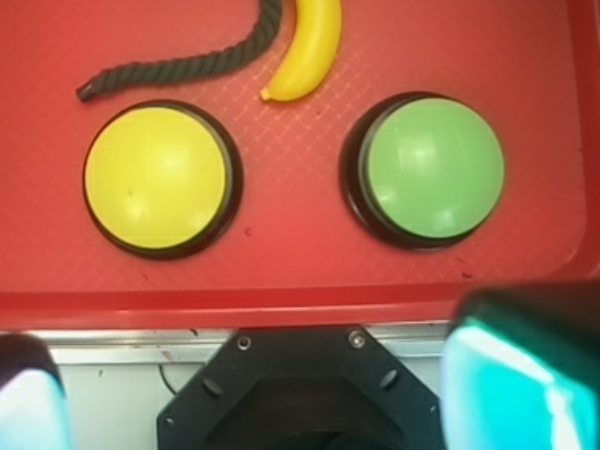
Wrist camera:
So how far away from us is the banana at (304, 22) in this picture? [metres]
It's 0.27 metres away.
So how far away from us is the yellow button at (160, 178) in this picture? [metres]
It's 0.26 metres away.
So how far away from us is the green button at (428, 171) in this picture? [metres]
It's 0.25 metres away.
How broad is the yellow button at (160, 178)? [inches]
My estimate is 3 inches.
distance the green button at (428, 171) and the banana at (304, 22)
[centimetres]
About 10 centimetres, straight-line.
